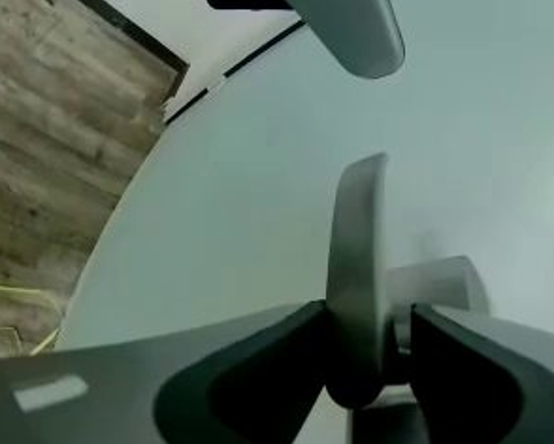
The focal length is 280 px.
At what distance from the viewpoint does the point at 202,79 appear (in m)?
0.92

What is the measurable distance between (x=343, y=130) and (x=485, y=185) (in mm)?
240

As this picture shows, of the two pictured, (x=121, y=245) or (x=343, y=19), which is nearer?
(x=343, y=19)

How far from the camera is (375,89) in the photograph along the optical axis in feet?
1.28

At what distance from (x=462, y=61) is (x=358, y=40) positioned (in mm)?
318

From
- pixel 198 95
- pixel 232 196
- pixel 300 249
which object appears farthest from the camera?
pixel 198 95

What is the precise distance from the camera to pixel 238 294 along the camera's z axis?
0.50 meters

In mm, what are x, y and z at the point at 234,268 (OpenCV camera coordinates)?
(-75, 81, 525)

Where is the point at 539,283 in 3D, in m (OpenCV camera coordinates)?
(0.216, 0.064, 0.177)

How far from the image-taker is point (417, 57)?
0.34 metres

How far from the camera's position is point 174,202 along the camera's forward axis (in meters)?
0.80

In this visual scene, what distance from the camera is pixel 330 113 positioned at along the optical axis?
452 mm

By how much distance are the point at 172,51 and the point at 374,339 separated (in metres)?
1.35

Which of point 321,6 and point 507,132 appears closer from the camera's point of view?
point 321,6

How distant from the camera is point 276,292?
434 millimetres

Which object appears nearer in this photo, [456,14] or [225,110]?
[456,14]

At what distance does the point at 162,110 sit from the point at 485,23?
1.14 meters

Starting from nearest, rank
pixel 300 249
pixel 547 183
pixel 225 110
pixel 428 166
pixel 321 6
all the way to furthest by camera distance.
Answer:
1. pixel 321 6
2. pixel 547 183
3. pixel 428 166
4. pixel 300 249
5. pixel 225 110

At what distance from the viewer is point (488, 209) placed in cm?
22.5

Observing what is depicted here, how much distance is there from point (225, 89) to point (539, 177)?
83.7cm

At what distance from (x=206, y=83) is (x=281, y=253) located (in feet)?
2.34

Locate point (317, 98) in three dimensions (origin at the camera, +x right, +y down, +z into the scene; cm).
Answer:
(6.6, -22.6, 49.1)

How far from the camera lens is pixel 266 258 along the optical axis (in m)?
0.47
